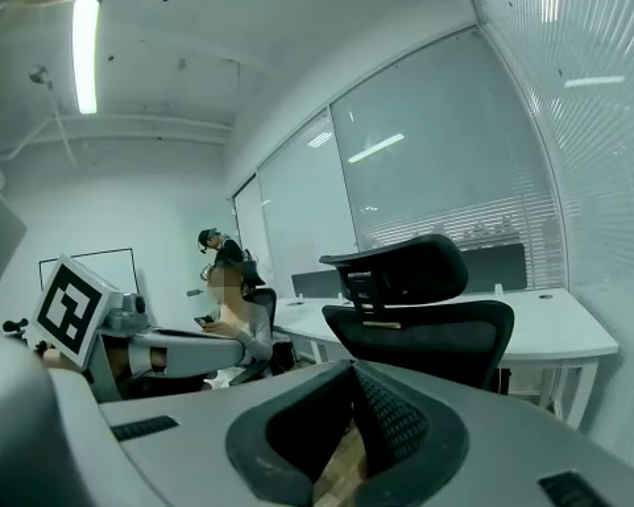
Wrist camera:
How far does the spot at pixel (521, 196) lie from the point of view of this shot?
65 cm
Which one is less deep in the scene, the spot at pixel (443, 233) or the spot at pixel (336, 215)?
The spot at pixel (443, 233)
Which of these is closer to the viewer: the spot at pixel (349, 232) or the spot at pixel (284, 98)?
The spot at pixel (349, 232)
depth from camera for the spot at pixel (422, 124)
99 cm
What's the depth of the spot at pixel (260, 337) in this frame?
110 cm
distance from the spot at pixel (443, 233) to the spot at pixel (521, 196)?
46 cm
